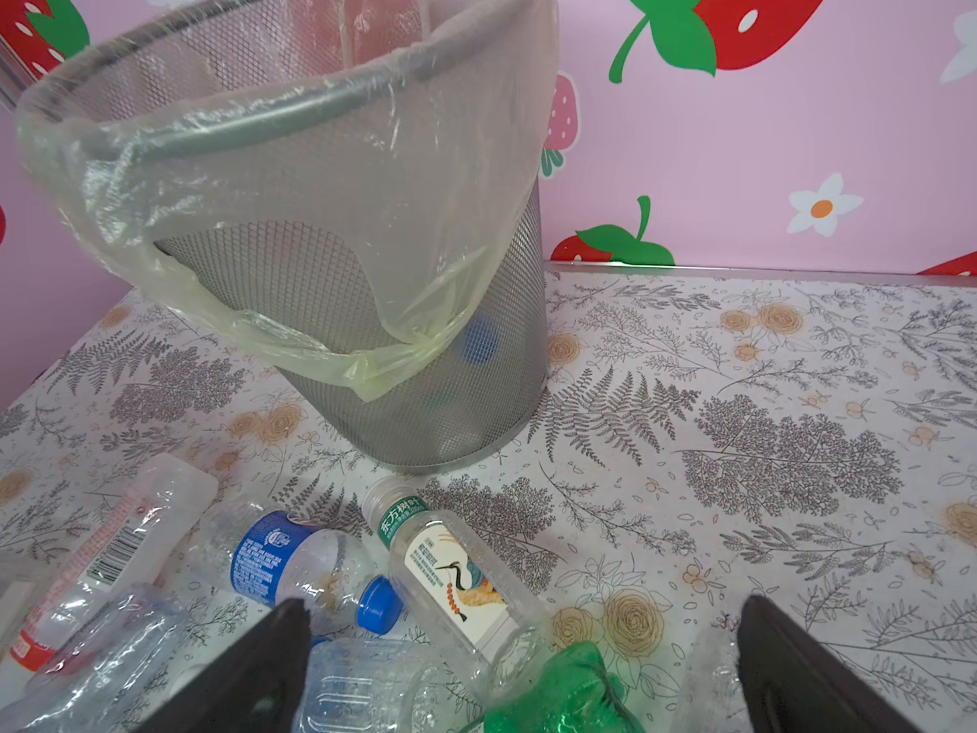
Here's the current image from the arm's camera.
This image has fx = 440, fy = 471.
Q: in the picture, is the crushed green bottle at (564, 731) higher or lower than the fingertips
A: The crushed green bottle at (564, 731) is lower in the picture.
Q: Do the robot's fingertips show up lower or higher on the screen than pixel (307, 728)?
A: In the 2D image, the robot's fingertips appear higher than pixel (307, 728).
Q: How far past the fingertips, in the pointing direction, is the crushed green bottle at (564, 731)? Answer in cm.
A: Looks like 5.5 centimetres.
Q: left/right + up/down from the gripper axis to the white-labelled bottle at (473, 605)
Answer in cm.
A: The in-plane displacement from the gripper axis to the white-labelled bottle at (473, 605) amounts to 2.7 centimetres to the left and 13.6 centimetres down.
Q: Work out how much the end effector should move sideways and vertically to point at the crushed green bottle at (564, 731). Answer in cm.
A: Move 2.1 centimetres to the right and 15.3 centimetres down.
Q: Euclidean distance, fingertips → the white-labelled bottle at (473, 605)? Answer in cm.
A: I'd put it at 17.5 centimetres.
